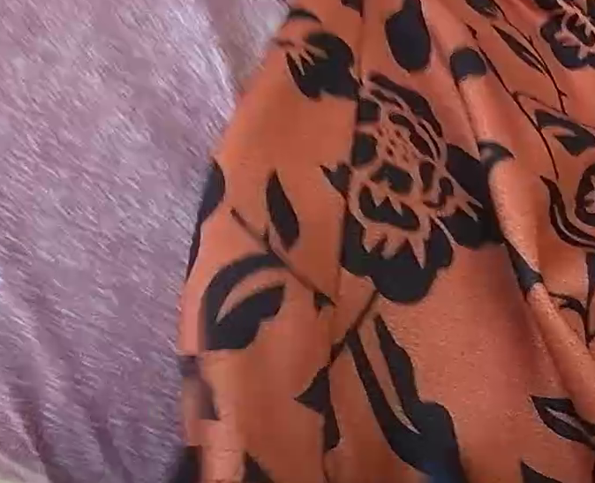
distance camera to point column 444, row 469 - 100 millimeters
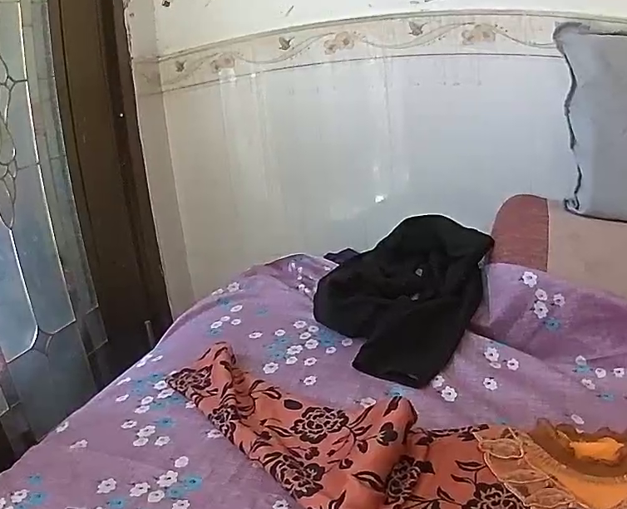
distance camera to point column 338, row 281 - 780 millimeters
